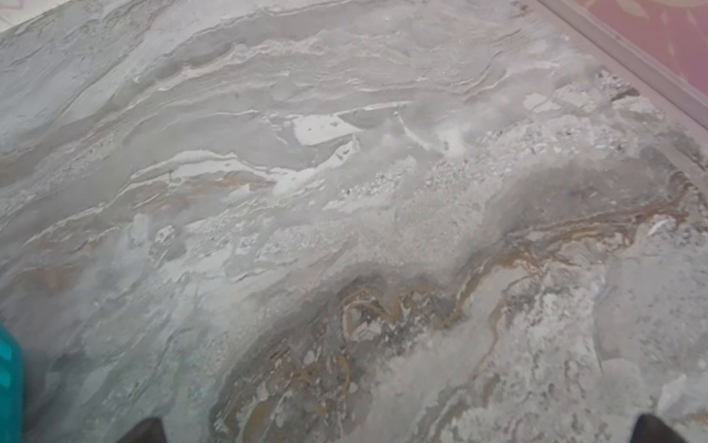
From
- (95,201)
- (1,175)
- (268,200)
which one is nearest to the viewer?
(268,200)

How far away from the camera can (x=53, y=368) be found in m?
0.21

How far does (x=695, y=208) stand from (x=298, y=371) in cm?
16.7

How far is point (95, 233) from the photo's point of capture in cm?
24.5

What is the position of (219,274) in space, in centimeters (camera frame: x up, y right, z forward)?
(-2.1, -5.8, 21.4)

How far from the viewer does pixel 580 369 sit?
6.30 inches

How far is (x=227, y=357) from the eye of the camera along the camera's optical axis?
0.635ft

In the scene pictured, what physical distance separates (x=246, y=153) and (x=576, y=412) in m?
0.18

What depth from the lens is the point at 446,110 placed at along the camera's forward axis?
0.23 meters

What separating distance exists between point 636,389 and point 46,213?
282 mm

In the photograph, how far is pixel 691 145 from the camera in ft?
0.62

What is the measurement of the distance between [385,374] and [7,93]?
315 mm

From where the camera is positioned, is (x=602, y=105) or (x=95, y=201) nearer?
(x=602, y=105)

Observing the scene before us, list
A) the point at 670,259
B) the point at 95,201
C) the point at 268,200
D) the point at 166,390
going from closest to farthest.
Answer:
1. the point at 670,259
2. the point at 166,390
3. the point at 268,200
4. the point at 95,201

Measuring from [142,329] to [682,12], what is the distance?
31.2 centimetres

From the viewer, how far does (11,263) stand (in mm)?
247

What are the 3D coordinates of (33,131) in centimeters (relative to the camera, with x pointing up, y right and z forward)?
(5.3, -19.5, 30.1)

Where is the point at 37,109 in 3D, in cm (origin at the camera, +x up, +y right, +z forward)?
(6.8, -20.0, 31.1)

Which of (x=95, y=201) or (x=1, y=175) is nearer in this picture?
(x=95, y=201)

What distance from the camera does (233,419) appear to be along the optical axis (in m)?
0.18

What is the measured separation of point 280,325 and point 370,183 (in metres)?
0.07

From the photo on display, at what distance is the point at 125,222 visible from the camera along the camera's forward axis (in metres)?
0.24

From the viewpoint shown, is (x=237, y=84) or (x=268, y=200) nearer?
(x=268, y=200)
